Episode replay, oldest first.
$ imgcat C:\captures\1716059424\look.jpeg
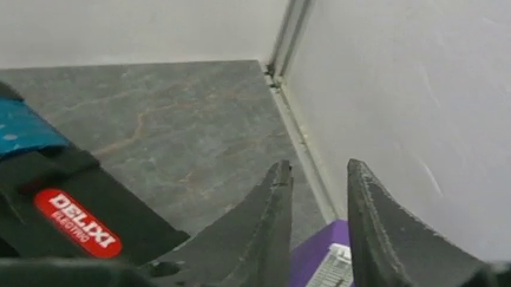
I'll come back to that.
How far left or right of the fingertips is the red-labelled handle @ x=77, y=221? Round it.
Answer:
It's 7 inches to the left.
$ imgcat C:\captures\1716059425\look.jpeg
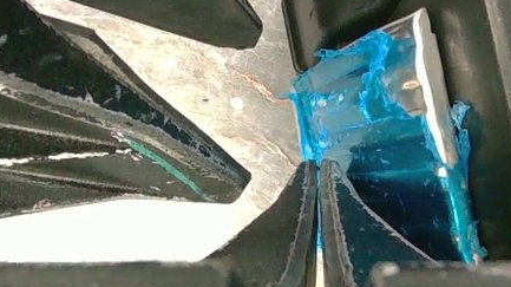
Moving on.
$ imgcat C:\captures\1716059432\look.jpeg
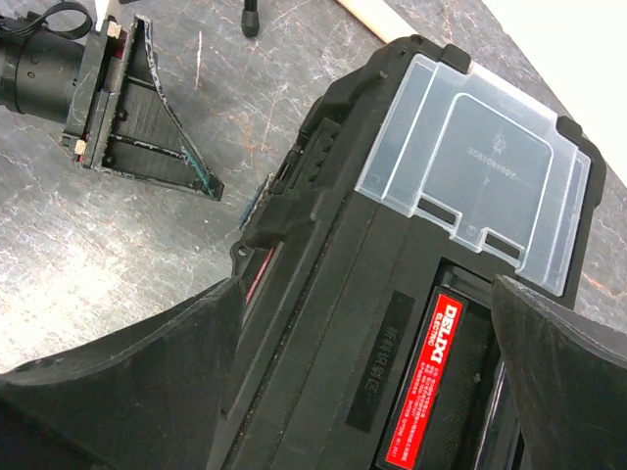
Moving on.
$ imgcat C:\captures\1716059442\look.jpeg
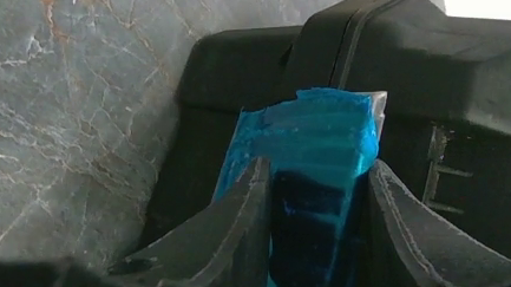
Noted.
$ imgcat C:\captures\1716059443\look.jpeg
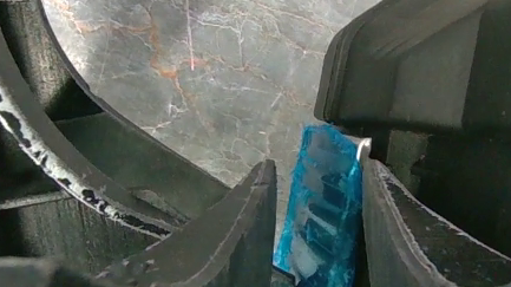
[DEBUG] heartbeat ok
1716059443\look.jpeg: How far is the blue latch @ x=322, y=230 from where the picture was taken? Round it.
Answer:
It's roughly 6 inches from the lens.
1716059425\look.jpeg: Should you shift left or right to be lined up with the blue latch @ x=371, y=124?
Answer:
Right for the blue latch @ x=371, y=124.
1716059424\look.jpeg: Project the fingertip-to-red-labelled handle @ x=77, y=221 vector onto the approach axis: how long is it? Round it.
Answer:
Roughly 4 inches ahead of the tips.
